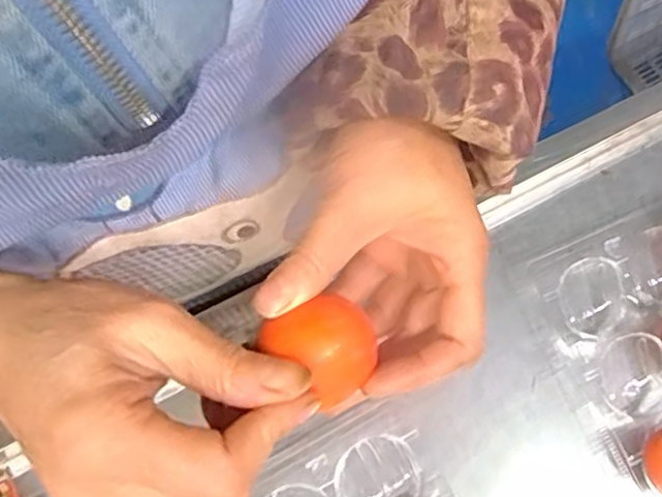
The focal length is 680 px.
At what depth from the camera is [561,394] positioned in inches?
14.50

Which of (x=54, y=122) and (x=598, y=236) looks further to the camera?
(x=598, y=236)

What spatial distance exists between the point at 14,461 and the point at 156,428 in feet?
0.711

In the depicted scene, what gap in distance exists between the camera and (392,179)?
0.252 meters

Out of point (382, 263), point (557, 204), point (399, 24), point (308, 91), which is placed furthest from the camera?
point (557, 204)

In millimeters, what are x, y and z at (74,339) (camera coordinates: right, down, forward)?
(-77, 28, 238)

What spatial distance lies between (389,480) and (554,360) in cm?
11.0

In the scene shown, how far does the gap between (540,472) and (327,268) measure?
0.188 m

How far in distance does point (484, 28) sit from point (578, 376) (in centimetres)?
21.4

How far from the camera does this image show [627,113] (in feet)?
1.296

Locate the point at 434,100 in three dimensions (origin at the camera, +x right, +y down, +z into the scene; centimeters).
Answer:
(3.5, -5.0, 22.5)

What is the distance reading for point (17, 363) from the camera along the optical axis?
24.3 centimetres

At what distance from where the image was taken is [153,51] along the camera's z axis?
181 millimetres

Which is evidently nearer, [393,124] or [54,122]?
[54,122]

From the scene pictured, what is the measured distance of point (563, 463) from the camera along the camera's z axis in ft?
1.172

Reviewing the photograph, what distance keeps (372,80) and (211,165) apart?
0.297ft

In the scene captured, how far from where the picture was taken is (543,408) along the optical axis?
0.368m

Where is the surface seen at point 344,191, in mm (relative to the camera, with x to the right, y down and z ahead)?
(6, -21, 252)

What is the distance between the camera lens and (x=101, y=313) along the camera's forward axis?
0.795ft

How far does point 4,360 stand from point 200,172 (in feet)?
0.309

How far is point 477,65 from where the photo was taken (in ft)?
0.767

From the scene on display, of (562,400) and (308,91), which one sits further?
(562,400)

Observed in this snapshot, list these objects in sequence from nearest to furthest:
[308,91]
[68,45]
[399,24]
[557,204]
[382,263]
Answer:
1. [68,45]
2. [399,24]
3. [308,91]
4. [382,263]
5. [557,204]
